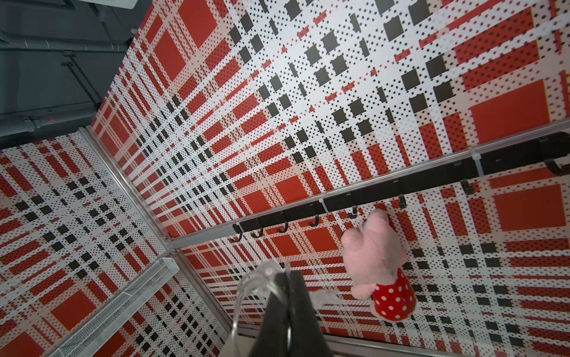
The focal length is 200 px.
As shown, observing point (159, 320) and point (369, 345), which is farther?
point (159, 320)

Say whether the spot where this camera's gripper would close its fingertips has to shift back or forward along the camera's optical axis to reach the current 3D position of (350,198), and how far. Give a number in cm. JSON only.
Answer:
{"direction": "forward", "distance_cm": 27.1}

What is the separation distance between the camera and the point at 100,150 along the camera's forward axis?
0.71 metres

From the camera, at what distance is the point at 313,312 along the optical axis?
7.1 cm

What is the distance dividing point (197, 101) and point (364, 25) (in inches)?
14.26

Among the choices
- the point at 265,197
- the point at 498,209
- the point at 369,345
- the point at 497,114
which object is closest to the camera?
the point at 497,114

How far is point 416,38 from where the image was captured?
0.27 meters

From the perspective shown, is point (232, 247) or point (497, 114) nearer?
point (497, 114)

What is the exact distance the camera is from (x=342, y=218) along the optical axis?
0.45 metres

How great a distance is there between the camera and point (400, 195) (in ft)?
1.06

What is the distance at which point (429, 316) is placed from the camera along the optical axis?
487 millimetres

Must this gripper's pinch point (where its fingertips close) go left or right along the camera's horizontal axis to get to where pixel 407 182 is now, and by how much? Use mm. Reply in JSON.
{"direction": "right", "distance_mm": 190}

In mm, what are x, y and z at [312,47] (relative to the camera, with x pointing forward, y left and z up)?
(318, -41, 190)

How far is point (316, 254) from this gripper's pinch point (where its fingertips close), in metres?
0.47

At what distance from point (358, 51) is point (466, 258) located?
405 millimetres

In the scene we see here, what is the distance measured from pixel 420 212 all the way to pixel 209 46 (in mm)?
499

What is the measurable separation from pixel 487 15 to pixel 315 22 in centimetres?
20.8

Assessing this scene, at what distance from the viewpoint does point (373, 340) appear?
603mm

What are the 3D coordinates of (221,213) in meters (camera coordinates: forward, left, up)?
(0.611, 0.202, -0.109)

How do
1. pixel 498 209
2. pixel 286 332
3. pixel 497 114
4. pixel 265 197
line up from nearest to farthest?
pixel 286 332 < pixel 497 114 < pixel 498 209 < pixel 265 197

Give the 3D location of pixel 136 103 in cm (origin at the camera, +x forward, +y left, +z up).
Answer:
(54.9, 41.6, 18.5)

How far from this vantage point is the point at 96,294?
63.0 centimetres

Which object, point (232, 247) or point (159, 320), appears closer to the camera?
point (232, 247)

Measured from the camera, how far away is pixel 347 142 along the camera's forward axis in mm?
363

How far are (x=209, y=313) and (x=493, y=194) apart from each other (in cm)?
103.1

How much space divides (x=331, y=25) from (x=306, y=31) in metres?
0.04

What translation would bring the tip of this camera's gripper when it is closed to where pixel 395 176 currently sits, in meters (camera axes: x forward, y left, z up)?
(0.230, -0.176, 0.049)
